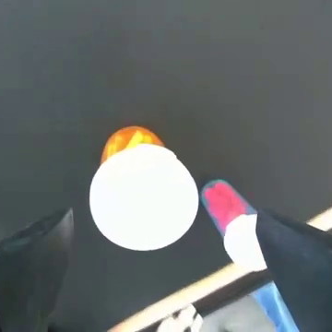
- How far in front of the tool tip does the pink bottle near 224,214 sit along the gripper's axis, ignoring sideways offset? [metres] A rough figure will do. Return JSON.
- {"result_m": 0.05}
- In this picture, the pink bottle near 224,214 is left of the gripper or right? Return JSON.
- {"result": "right"}
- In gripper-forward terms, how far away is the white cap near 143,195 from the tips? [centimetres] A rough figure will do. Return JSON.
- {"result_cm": 3}
